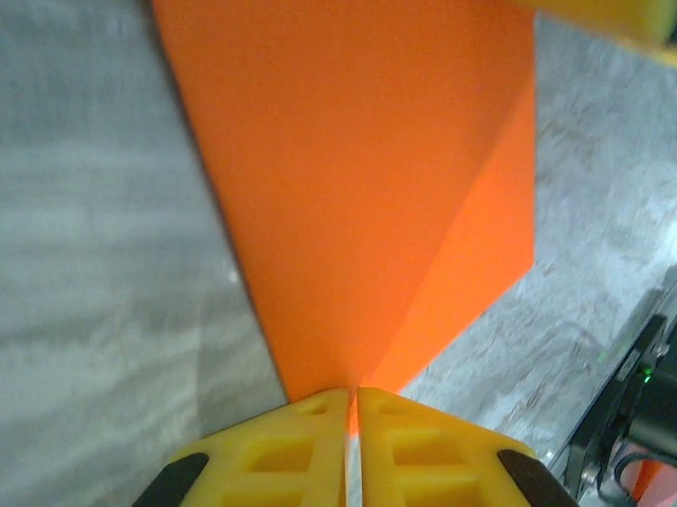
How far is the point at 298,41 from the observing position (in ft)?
0.205

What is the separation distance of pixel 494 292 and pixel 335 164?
0.082m

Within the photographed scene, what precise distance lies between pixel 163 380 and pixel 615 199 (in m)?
0.216

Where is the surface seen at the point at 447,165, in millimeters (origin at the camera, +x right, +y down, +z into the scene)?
(24, -21, 97)

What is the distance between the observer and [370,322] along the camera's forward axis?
0.301 ft

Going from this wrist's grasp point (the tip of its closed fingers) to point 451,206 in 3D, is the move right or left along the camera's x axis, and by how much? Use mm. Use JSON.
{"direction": "right", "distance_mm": 25}

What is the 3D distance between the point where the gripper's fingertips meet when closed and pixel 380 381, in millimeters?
11

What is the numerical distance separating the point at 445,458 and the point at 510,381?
109 millimetres

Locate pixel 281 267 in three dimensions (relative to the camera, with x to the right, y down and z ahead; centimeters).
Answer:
(-1.1, 0.2, 7.1)

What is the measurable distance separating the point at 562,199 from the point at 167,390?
0.147 metres

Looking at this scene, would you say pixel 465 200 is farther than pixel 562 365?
No

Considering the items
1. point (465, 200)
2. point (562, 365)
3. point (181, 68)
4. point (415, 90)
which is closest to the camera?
point (181, 68)

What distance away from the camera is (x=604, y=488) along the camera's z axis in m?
0.317

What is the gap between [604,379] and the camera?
11.95 inches

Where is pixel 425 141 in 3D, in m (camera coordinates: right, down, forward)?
(0.018, -0.024, 0.089)

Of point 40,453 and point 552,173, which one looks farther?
point 552,173

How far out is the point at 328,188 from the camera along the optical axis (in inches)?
2.91

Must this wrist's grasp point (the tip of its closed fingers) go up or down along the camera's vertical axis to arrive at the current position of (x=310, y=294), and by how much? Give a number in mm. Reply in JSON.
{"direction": "up", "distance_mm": 28}

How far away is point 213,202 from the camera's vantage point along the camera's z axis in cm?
6.0

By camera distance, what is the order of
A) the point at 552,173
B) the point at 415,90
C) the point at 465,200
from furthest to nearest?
the point at 552,173
the point at 465,200
the point at 415,90

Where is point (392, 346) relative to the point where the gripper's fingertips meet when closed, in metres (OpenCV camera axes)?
(0.011, -0.013, 0.007)

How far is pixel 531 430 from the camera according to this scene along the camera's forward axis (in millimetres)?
204

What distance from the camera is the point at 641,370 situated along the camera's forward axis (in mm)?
334

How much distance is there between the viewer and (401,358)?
104mm

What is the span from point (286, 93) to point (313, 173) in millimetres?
14

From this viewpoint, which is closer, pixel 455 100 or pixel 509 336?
pixel 455 100

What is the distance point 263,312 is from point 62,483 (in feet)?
0.118
